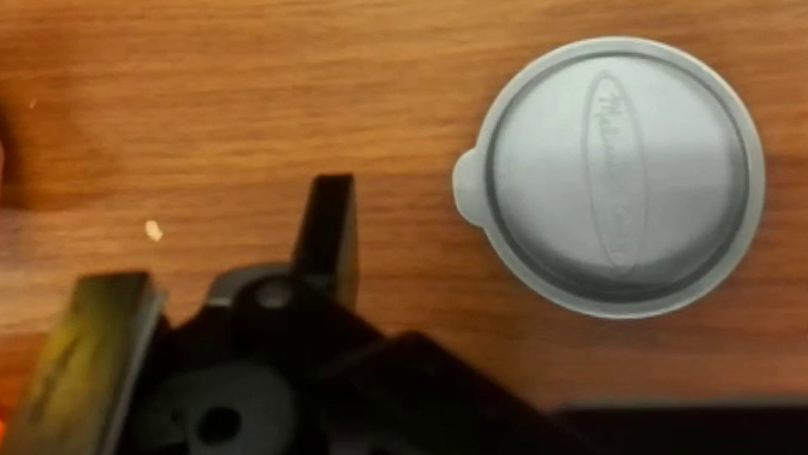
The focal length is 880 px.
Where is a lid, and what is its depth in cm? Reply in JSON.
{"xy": [621, 176], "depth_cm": 20.4}
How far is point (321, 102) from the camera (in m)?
0.223
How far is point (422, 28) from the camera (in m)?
0.214
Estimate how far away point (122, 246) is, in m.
0.240
